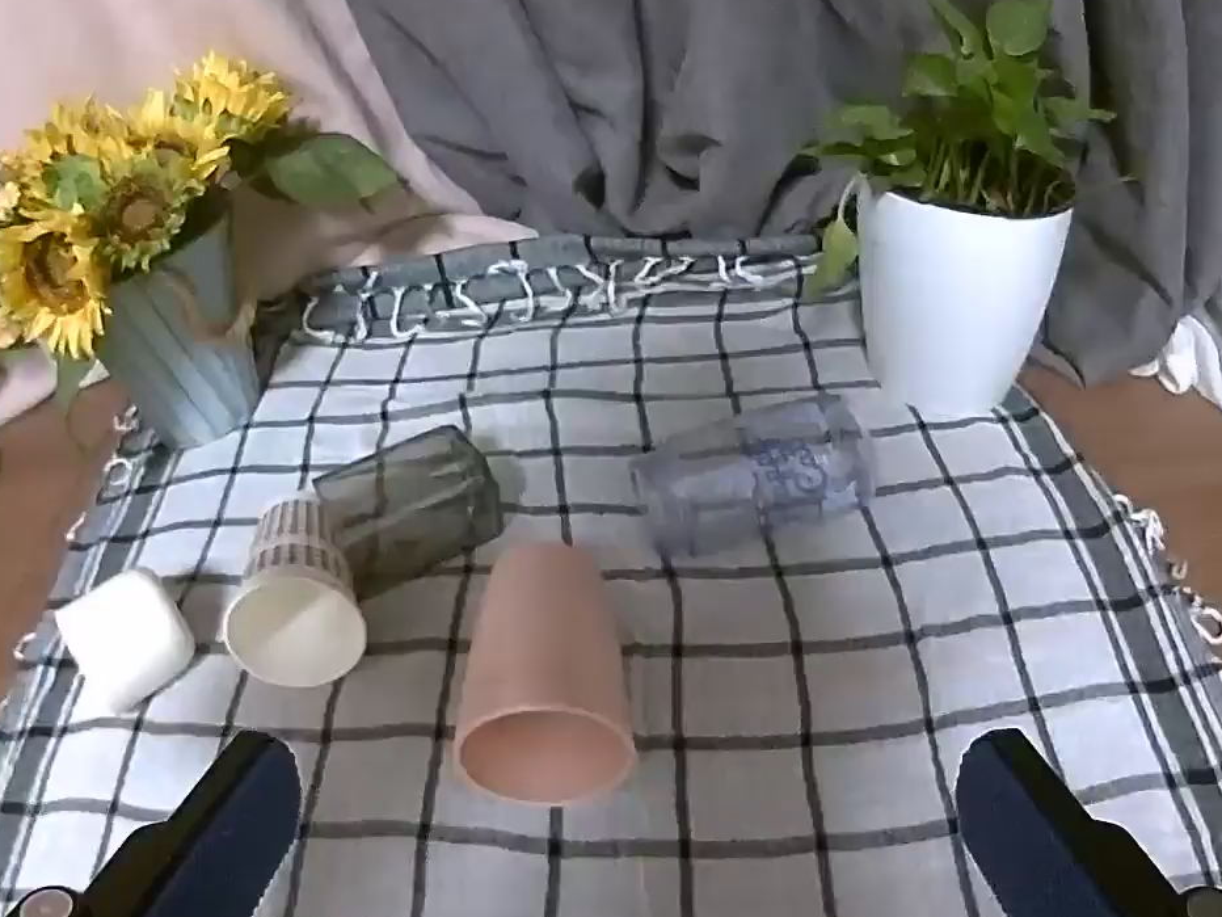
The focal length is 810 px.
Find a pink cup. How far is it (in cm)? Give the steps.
Location: (551, 619)
Endpoints: (543, 542), (543, 804)
Size in the image = 804 − 542 = 262 px
Real size ≈ 12.3 cm
Depth = focal length × real size ÷ size in the image = 810 × 12.3 ÷ 262 = 38.0 cm
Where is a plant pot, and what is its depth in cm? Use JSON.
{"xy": [952, 287], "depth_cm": 44.8}
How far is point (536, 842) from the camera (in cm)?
33.5
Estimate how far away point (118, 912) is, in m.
0.064
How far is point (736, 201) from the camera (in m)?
0.598
